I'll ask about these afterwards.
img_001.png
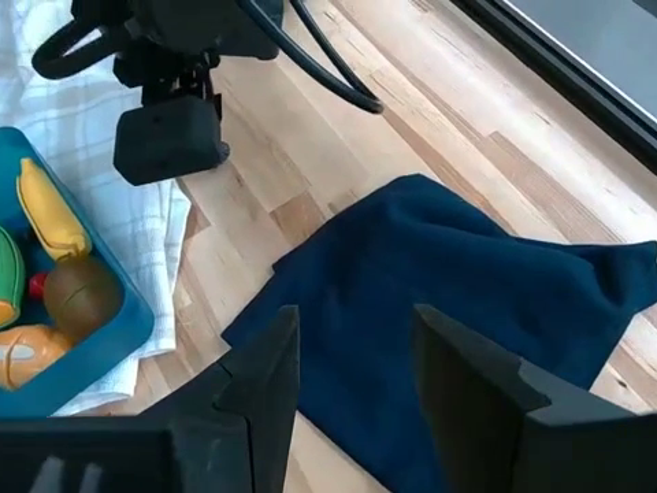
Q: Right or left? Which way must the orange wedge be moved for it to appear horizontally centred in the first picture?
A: Right.
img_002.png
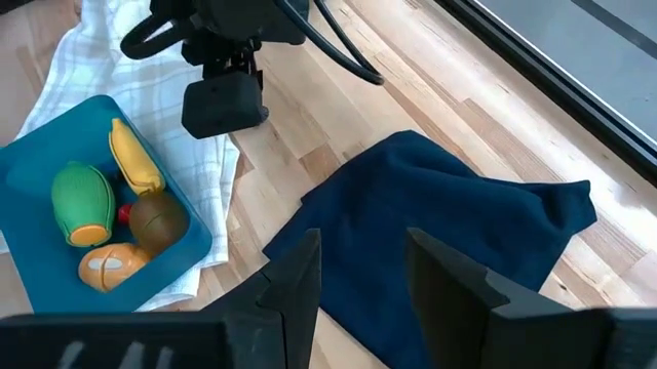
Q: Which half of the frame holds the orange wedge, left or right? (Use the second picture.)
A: Left.
